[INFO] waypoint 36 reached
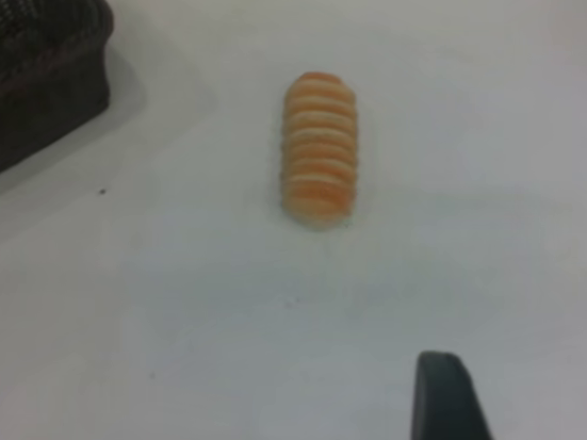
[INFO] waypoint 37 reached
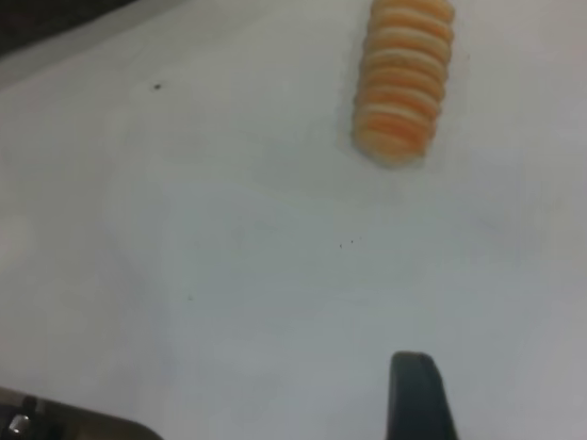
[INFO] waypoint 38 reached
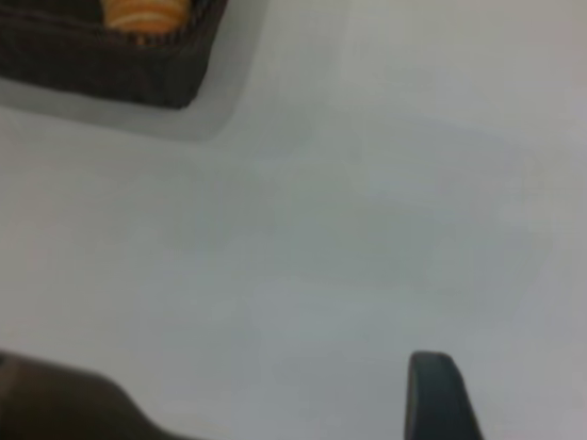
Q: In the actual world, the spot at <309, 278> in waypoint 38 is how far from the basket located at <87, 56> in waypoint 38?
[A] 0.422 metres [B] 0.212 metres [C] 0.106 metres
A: B
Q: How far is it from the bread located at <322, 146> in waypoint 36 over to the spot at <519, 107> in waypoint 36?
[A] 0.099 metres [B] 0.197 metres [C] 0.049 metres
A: B
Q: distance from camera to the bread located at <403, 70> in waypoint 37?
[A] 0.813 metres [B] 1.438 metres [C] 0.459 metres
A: C
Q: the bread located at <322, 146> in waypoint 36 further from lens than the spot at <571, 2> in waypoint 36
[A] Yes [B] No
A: B
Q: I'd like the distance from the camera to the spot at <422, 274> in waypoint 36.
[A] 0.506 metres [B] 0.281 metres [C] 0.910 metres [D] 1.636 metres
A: A
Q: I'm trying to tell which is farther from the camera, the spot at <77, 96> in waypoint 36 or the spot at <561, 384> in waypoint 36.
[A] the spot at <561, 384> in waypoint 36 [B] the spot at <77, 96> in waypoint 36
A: B
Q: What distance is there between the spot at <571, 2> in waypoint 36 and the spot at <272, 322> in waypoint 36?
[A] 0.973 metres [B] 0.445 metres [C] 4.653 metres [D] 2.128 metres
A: B
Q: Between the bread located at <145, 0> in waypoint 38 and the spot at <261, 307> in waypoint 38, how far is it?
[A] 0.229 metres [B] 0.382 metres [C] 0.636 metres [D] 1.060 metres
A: A
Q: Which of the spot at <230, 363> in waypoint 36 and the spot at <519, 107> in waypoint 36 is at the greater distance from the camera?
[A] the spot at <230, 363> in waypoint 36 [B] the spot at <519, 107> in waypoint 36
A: B
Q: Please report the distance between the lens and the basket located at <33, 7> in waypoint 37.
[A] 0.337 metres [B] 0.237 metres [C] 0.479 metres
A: C
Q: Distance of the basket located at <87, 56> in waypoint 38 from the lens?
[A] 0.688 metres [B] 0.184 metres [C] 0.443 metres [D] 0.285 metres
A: C
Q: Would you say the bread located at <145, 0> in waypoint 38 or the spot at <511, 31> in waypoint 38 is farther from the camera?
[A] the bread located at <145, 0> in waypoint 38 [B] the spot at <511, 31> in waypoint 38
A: B
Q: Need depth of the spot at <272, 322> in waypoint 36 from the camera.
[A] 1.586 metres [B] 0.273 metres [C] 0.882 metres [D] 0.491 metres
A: D
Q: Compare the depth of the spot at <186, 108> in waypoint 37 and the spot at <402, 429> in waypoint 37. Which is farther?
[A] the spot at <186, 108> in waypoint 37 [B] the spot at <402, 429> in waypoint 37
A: A
